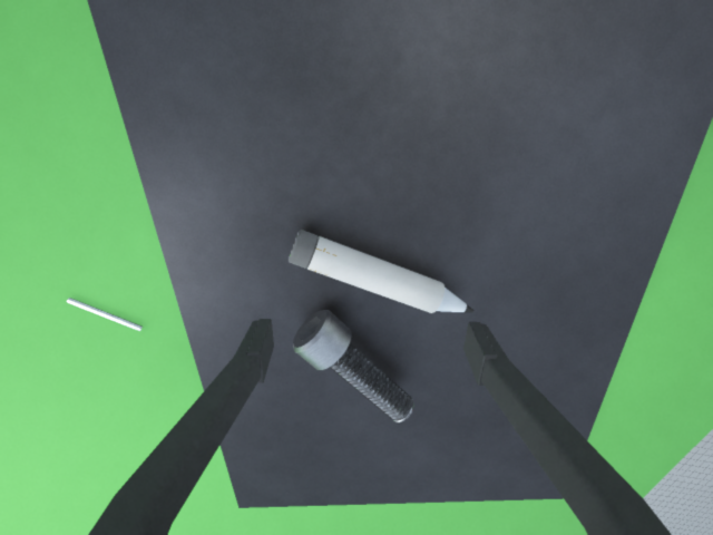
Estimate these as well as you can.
Prompt: Tell me whether point (x=136, y=330) is closer to the camera than the marker seen at (x=373, y=274). (yes/no)
Response: no

Prompt: between point (x=602, y=447) and the bolt seen at (x=349, y=363) which is further from camera
Response: point (x=602, y=447)

Prompt: Say the depth of point (x=125, y=18). Report lengths in centimetres.
Response: ~16.4 cm

Prompt: please estimate depth for point (x=384, y=152)
Report lengths in centimetres.
Response: ~19.2 cm

Prompt: Pick the farther one: point (x=627, y=196) or point (x=605, y=351).
Response: point (x=605, y=351)

Prompt: The bolt seen at (x=349, y=363) to the marker seen at (x=373, y=274), how far, in centimetres?
Response: ~6.0 cm

Prompt: What's the depth to point (x=599, y=409), in centimetres?
Response: ~28.3 cm

